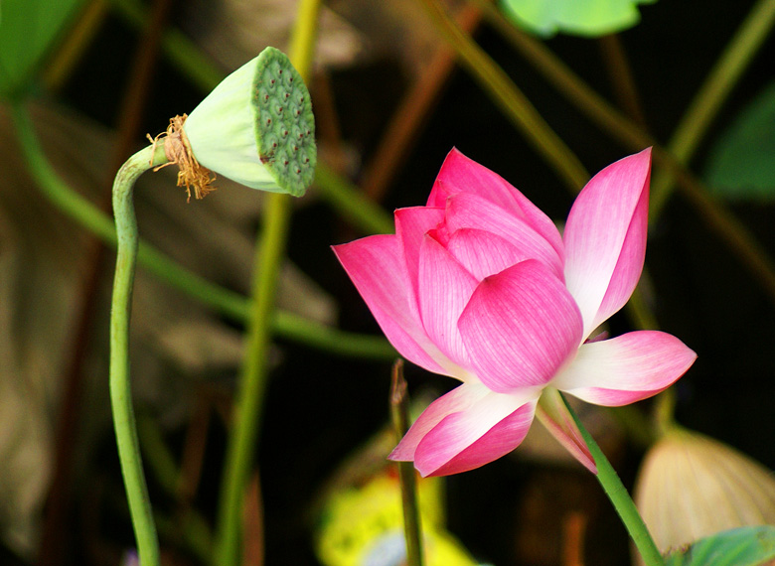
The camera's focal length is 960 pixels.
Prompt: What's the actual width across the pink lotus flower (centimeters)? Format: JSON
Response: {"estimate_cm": 19.4}

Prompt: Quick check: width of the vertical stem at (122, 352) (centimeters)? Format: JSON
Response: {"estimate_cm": 0.9}

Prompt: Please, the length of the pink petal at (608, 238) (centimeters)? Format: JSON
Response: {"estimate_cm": 10.5}

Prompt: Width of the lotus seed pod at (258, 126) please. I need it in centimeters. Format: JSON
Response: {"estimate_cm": 6.6}

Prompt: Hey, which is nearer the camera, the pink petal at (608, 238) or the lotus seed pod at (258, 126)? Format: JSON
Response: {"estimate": "lotus seed pod"}

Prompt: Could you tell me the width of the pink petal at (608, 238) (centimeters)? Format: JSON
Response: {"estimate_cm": 4.6}

